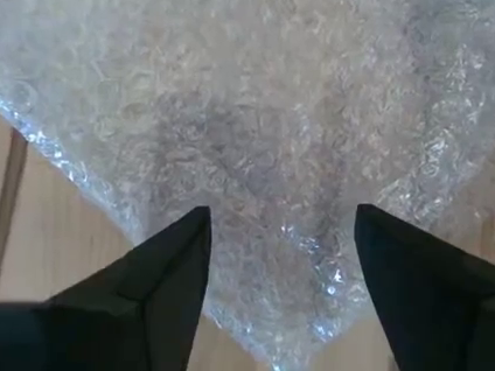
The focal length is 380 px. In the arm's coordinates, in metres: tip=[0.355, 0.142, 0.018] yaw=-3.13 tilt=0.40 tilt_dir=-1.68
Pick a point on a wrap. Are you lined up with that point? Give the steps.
Wrap: at (281, 218)
Going straight down, the gripper lands at: (280, 216)
Offset right in the picture ~ 0.001 m
Offset up in the picture ~ -0.001 m
Picture right, in the arm's axes = (cos(yaw), sin(yaw)) = (cos(-3.13), sin(-3.13)) = (-1.000, -0.012)
Picture up, in the arm's axes = (-sin(yaw), cos(yaw)) = (0.012, -1.000)
Move = offset right * picture right + offset up * picture up = 0.001 * (-1.000, -0.012) + (-0.001) * (0.012, -1.000) = (-0.001, 0.001) m
Target = tip + move = (0.355, 0.142) + (-0.001, 0.001) = (0.354, 0.143) m
Distance to move = sqrt((-0.001)**2 + 0.001**2) = 0.001 m
Lined up (within 0.02 m)? 0.001 < 0.02, so yes
